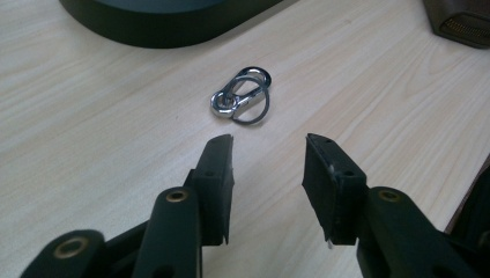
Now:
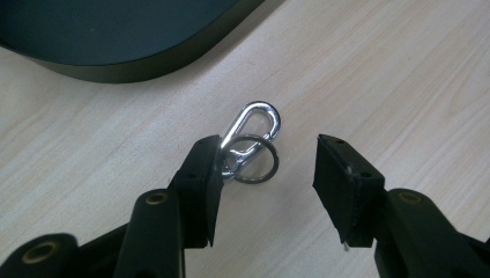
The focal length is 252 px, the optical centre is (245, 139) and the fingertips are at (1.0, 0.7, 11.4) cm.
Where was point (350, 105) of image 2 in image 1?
[326, 81]
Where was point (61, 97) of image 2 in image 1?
[101, 53]
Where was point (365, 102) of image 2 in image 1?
[337, 80]
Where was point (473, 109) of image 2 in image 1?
[423, 95]
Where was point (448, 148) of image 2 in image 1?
[407, 123]
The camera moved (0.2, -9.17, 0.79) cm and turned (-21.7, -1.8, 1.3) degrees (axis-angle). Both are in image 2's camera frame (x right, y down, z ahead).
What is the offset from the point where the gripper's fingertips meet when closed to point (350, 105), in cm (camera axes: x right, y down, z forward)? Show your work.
Match in image 1: (326, 81)
Lens distortion: small
With the camera's turn undone = (326, 81) rotated by (21.7, 1.8, -1.3) degrees = (348, -39)
Parallax in y = -39 - 105 = -144 px
Pixels from centre = -39 - 139 = -178 px
Depth = (focal length * move down - pixels from centre * move ahead) / parallax = (252 * (-9.17) - (-178) * 0.79) / (-144) = (-2310.84 - (-140.62)) / (-144) = -2170.22 / (-144) = 15.1 cm
Right of the camera = (x - centre x) * depth / focal length = (350 - 245) * 15.1 / 252 = 6.3 cm
Down from the camera = (y - centre y) * depth / focal length = (105 - 139) * 15.1 / 252 = -2.0 cm
From the fingertips = (right, down, depth) - fingertips = (6.3, -2.0, 15.1) - (1.0, 0.7, 11.4) = (5.3, -2.7, 3.7) cm
Is that point where the fingertips would close? no
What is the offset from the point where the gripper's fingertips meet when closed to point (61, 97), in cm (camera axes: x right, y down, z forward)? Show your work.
Match in image 1: (101, 53)
Lens distortion: small
With the camera's turn undone = (101, 53) rotated by (21.7, 1.8, -1.3) degrees = (75, -69)
Parallax in y = -69 - 97 = -166 px
Pixels from centre = -69 - 139 = -208 px
Depth = (focal length * move down - pixels from centre * move ahead) / parallax = (252 * (-9.17) - (-208) * 0.79) / (-166) = (-2310.84 - (-164.32)) / (-166) = -2146.52 / (-166) = 12.9 cm
Right of the camera = (x - centre x) * depth / focal length = (61 - 245) * 12.9 / 252 = -9.4 cm
Down from the camera = (y - centre y) * depth / focal length = (97 - 139) * 12.9 / 252 = -2.2 cm
From the fingertips = (right, down, depth) - fingertips = (-9.4, -2.2, 12.9) - (1.0, 0.7, 11.4) = (-10.4, -2.9, 1.5) cm
Is that point where the fingertips would close? no
